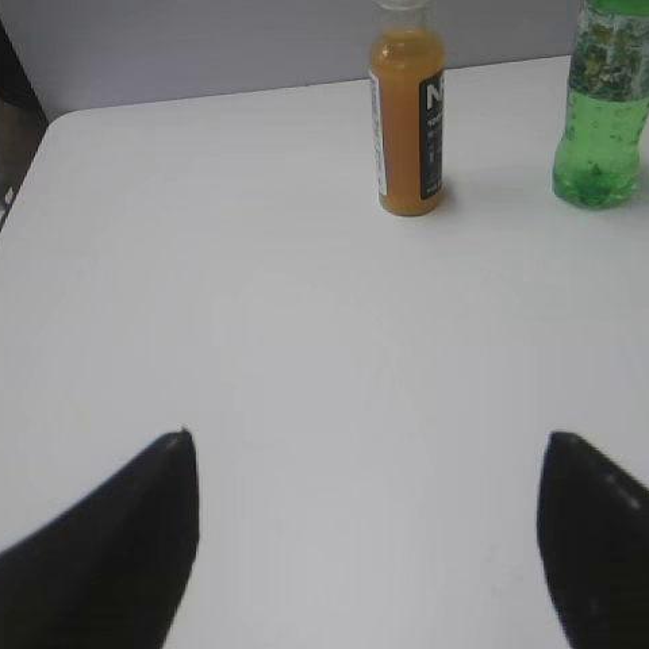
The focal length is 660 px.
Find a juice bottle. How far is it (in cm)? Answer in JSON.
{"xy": [409, 57], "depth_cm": 40.0}
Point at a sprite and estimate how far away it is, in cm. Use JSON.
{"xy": [625, 34], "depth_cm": 37.2}
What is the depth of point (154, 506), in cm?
9.7
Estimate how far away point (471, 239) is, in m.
0.46
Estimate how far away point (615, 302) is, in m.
0.41
